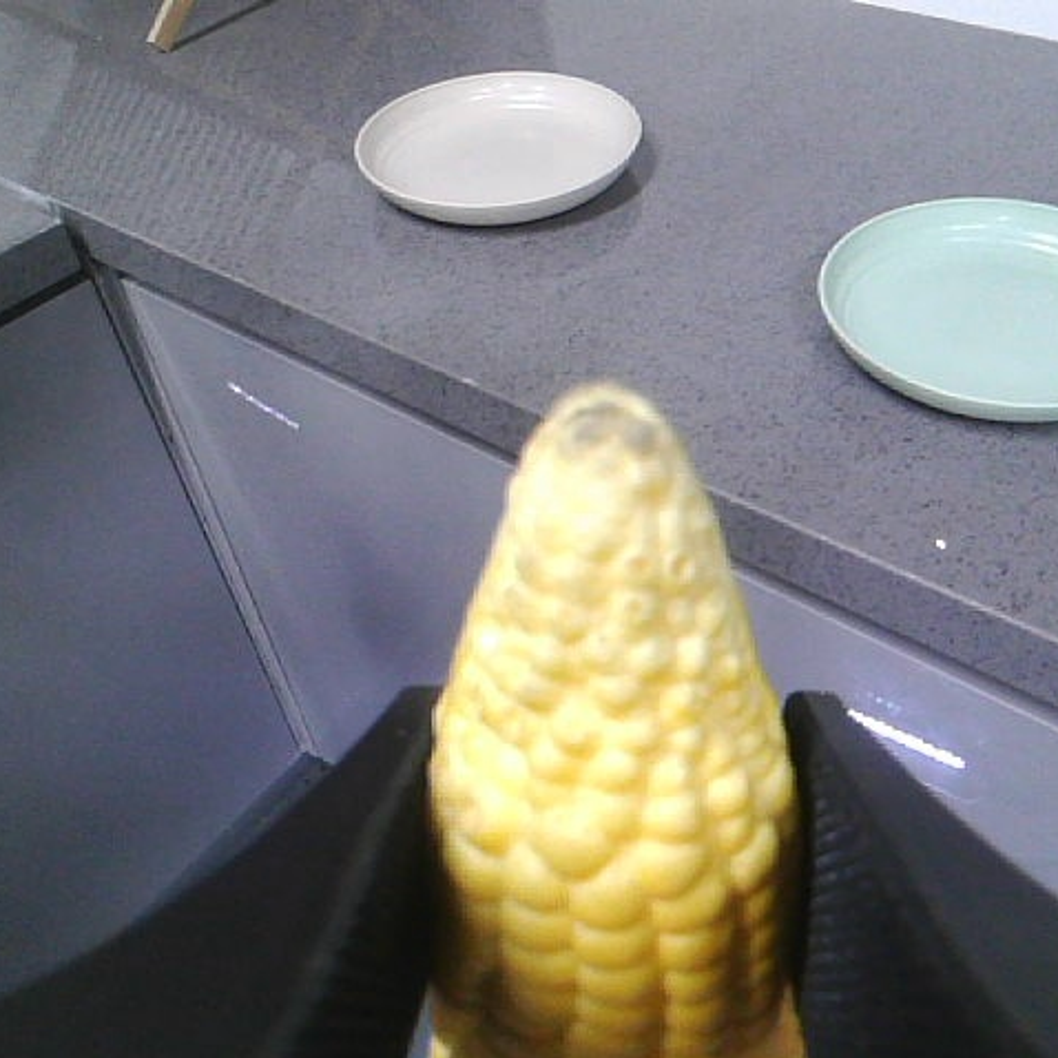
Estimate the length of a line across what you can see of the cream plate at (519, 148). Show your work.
Actual span ≈ 19.6 cm
Endpoints: (355, 148), (636, 148)
Span in the image = 636 − 355 = 281 px
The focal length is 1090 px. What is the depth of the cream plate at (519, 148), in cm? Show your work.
Distance from the camera = focal length × actual span ÷ span in the image = 1090 × 19.6 ÷ 281 = 76.0 cm
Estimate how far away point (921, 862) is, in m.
0.083
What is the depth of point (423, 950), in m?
0.100
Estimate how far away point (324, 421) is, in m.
0.758
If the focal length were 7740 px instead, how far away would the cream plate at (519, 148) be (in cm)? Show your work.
Distance from the camera = focal length × actual span ÷ span in the image = 7740 × 19.6 ÷ 281 = 539.9 cm
